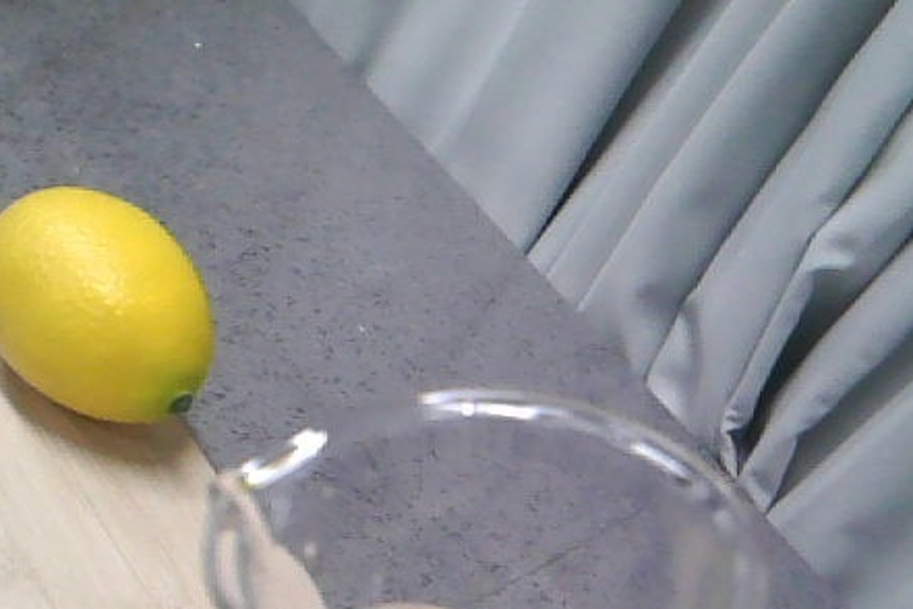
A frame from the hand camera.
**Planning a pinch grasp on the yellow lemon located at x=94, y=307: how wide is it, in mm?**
81 millimetres

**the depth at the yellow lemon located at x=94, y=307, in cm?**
30.5 centimetres

